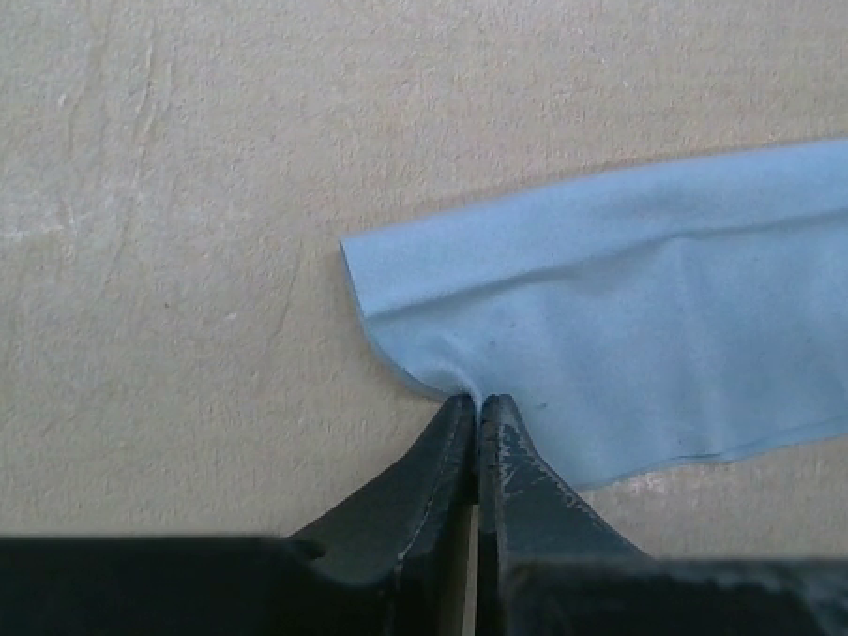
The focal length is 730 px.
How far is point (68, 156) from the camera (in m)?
0.136
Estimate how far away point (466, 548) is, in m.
0.109
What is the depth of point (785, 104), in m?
0.166
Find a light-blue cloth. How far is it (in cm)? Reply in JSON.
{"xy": [695, 310], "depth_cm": 16.1}
